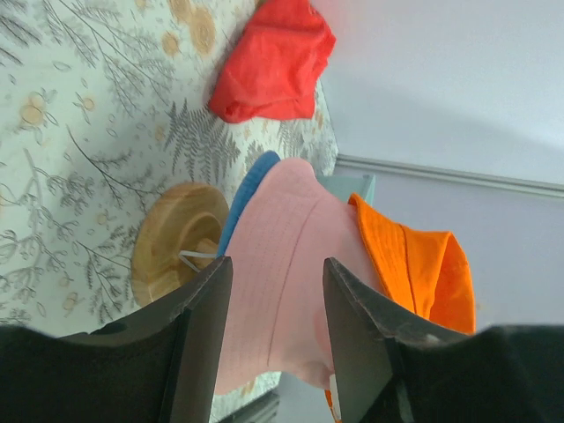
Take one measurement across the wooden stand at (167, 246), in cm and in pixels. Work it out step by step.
Real span: about 13.7 cm
Opposite edges: (132, 285), (219, 191)
Apparent span = sqrt((219 - 132)^2 + (285 - 191)^2) = 128 px
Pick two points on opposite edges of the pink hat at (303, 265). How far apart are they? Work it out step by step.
Real span: about 17.6 cm
Opposite edges: (296, 375), (311, 167)
Apparent span = sqrt((311 - 296)^2 + (375 - 167)^2) = 209 px
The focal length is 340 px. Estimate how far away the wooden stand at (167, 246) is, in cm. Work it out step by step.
Distance from the camera = focal length * real span / apparent span = 340 * 13.7 / 128 = 36.4 cm
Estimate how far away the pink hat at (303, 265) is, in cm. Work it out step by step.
Distance from the camera = focal length * real span / apparent span = 340 * 17.6 / 209 = 28.6 cm
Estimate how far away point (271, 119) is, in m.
0.55
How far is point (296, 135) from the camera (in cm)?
68.2
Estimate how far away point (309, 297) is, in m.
0.25
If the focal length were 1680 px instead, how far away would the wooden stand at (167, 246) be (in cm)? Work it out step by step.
Distance from the camera = focal length * real span / apparent span = 1680 * 13.7 / 128 = 179.8 cm
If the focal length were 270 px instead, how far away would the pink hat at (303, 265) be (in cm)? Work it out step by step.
Distance from the camera = focal length * real span / apparent span = 270 * 17.6 / 209 = 22.7 cm
